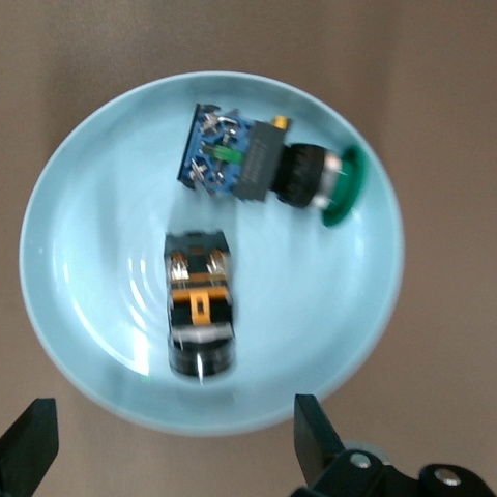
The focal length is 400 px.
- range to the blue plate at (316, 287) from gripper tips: 101 mm
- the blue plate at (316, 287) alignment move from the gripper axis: 72 mm right; 38 mm up
